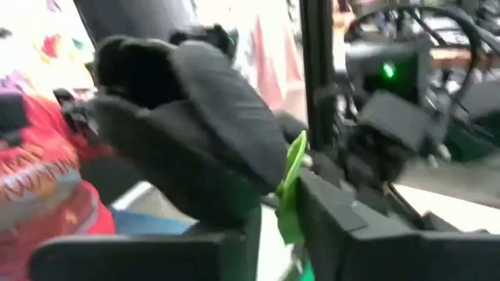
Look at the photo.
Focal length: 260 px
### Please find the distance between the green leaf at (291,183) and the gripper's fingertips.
About 0.010 meters.

